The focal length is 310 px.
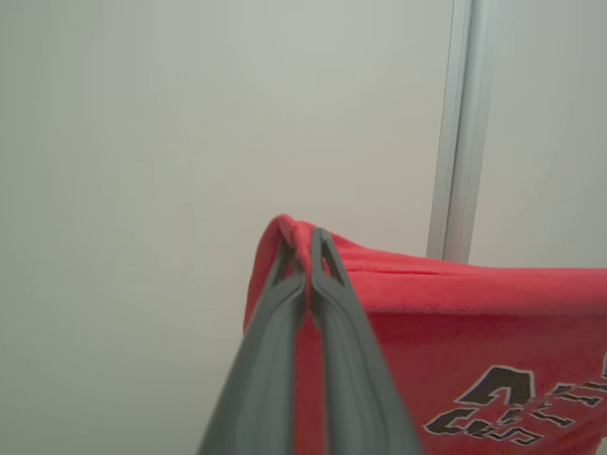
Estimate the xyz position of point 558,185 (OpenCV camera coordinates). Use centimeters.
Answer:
(40.5, -6.7, 46.9)

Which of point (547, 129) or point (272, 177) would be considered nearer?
point (272, 177)

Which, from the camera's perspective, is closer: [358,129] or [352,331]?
[352,331]

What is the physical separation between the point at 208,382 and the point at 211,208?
22.9cm

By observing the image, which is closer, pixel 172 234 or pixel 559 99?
pixel 172 234

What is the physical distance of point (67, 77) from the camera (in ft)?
1.186

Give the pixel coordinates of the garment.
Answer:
(512, 316)

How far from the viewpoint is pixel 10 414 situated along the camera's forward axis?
38.7cm

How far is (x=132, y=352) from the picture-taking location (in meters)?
0.400

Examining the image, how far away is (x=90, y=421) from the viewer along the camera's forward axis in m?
0.401

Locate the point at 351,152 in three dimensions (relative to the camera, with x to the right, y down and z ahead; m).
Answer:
(0.066, -0.102, 0.418)

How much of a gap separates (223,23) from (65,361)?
1.531 ft

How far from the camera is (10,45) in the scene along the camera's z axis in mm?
349

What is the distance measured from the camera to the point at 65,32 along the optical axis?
1.170 feet

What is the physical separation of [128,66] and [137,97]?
3.7 centimetres

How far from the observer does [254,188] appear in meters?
0.403

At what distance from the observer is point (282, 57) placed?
0.395m

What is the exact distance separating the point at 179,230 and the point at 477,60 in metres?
0.483
